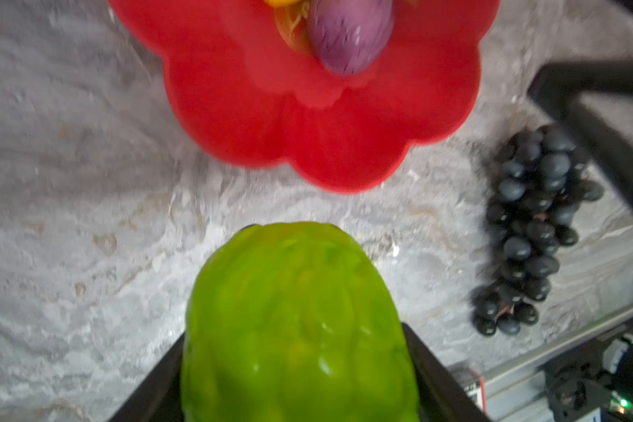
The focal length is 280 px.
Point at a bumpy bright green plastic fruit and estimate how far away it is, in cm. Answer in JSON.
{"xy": [251, 346], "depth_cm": 6.1}
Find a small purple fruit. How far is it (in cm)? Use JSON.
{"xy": [351, 15], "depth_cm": 17.2}
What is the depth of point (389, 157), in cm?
19.1
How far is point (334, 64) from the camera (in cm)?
19.9
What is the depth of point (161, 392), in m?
0.061
